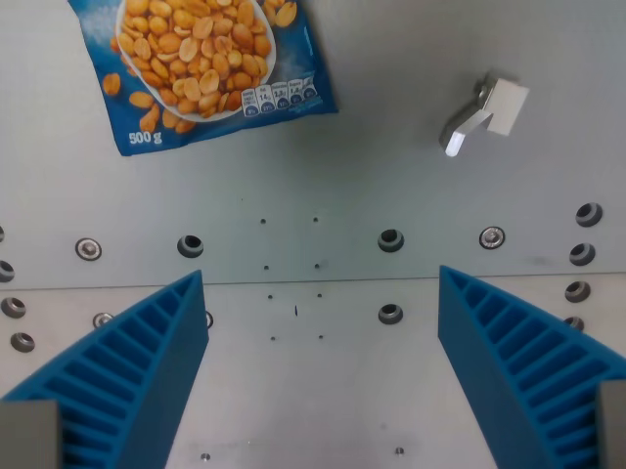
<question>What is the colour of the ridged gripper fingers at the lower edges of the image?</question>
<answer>Blue</answer>
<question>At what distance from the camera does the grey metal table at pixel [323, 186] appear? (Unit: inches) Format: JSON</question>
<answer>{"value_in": 16}</answer>
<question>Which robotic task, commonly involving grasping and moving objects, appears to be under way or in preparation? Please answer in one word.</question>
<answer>Picking</answer>
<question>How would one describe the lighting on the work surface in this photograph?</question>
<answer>Soft and fairly even</answer>
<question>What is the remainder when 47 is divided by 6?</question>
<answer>Five</answer>
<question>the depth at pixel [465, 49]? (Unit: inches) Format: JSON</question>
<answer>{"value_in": 14}</answer>
